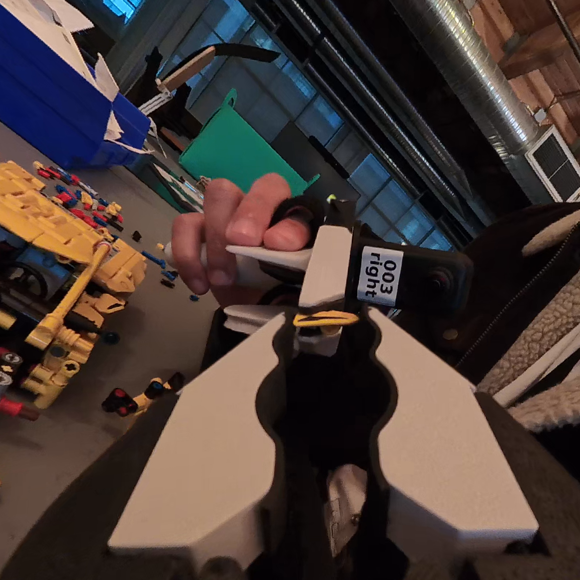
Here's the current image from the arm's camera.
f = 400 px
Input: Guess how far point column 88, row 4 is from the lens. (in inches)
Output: 229.0
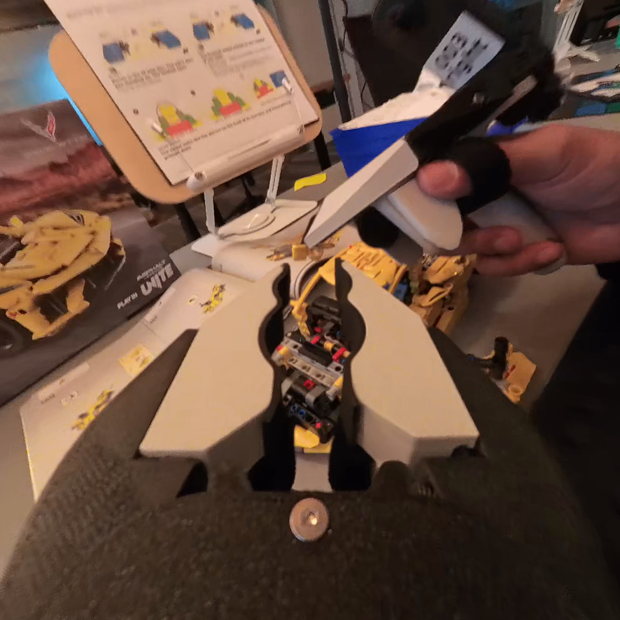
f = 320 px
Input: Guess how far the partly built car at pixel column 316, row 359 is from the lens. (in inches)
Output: 9.7
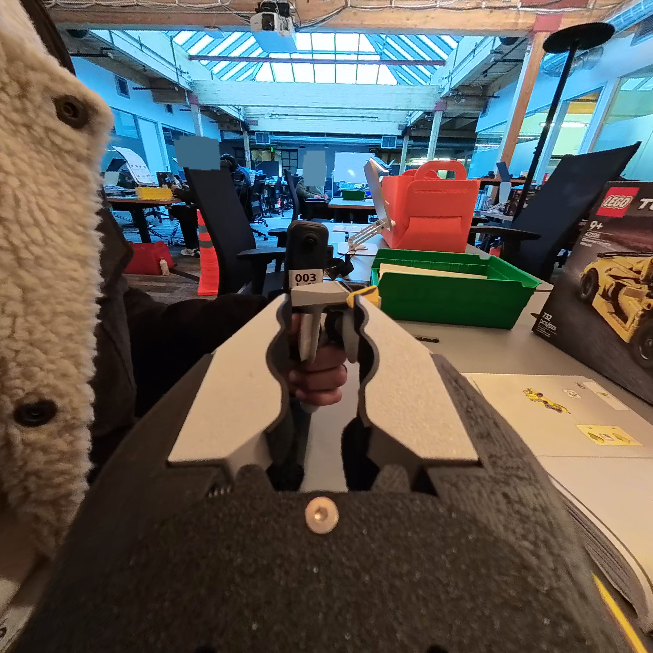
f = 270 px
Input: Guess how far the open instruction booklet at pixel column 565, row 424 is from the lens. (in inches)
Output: 12.8
